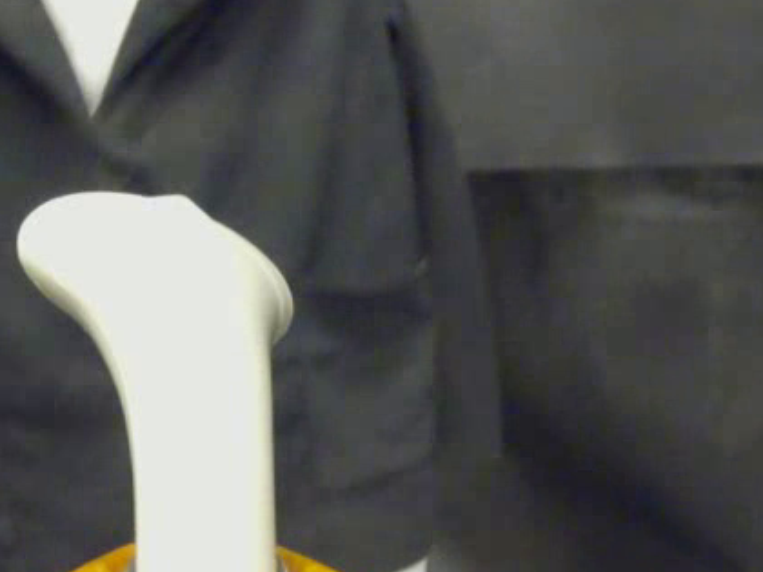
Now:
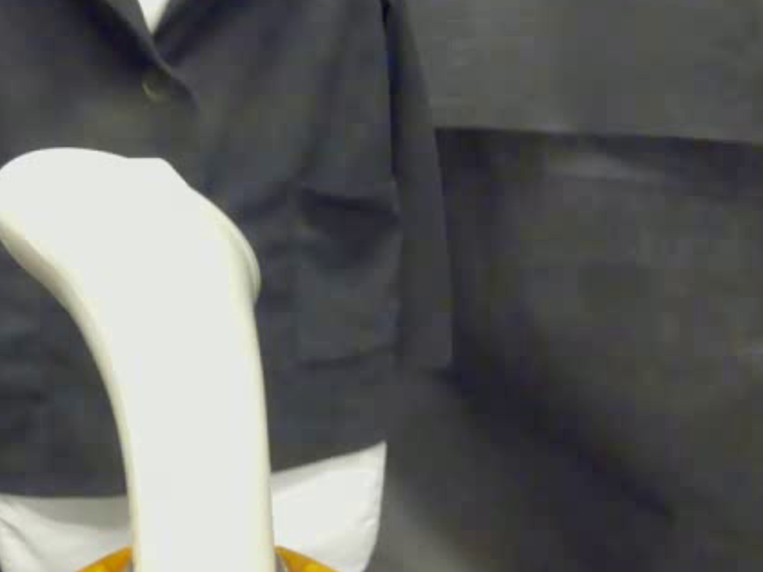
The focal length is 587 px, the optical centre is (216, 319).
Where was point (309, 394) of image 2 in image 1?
[333, 524]
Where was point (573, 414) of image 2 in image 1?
[638, 486]
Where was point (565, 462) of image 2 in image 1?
[629, 535]
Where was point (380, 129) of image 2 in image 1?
[402, 192]
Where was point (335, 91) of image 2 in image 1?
[341, 147]
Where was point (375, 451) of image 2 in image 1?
[414, 567]
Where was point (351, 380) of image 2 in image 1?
[383, 503]
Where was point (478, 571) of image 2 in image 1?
out of view
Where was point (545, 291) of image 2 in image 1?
[605, 352]
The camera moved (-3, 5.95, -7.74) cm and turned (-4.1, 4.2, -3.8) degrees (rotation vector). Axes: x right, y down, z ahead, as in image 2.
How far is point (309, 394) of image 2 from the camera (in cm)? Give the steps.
Match in image 1: (333, 524)
Lens distortion: too large to triangulate
Depth ≈ 40.0 cm
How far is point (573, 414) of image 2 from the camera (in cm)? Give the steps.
Match in image 1: (638, 486)
Lens distortion: too large to triangulate
Depth ≈ 56.2 cm
